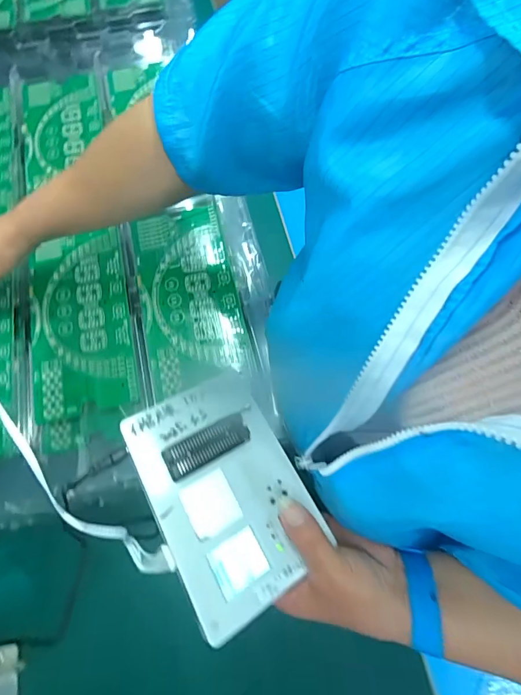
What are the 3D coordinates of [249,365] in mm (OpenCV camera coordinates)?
(-16, 13, 449)

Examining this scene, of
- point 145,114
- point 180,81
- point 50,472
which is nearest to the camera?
point 180,81

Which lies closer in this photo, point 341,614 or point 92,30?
point 341,614

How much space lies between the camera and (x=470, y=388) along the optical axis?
201 millimetres

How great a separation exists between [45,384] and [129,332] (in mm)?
104

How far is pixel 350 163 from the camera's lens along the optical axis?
193mm

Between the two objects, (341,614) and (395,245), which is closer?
(395,245)

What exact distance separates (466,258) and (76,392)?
0.393 metres

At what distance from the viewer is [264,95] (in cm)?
22.3

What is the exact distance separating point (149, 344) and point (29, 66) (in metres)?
0.524

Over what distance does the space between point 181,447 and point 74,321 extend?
23.0 centimetres

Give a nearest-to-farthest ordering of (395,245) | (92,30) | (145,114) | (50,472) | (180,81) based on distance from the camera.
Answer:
(395,245)
(180,81)
(145,114)
(50,472)
(92,30)

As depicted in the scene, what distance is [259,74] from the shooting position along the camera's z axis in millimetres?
216

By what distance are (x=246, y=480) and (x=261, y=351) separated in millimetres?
166

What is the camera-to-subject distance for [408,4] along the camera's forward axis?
148mm

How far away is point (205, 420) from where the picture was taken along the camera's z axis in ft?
1.083

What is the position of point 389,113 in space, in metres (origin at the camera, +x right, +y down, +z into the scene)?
(0.059, -0.110, 0.172)

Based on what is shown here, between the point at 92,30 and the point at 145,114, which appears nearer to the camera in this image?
the point at 145,114

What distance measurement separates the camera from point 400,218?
0.624ft

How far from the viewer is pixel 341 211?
0.671 ft

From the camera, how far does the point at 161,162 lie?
1.050 feet

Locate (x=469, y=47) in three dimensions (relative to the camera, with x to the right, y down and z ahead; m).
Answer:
(0.085, -0.124, 0.150)

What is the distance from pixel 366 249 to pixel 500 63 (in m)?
0.093
